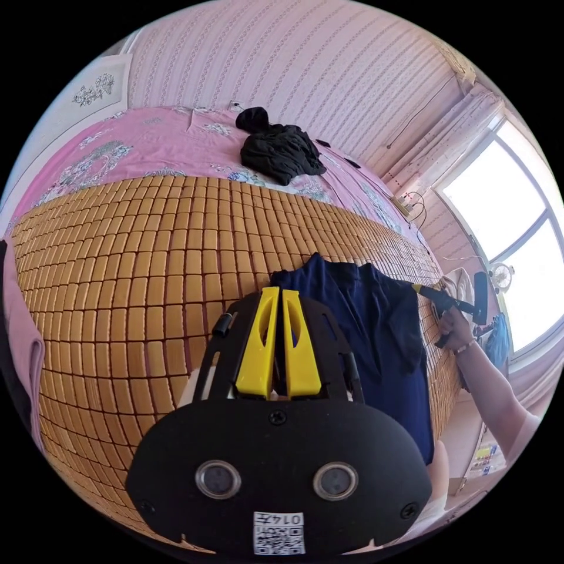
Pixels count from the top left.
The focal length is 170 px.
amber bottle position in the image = No amber bottle in this image
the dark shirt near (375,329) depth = 27.8 cm
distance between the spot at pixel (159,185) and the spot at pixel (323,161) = 77.4 cm
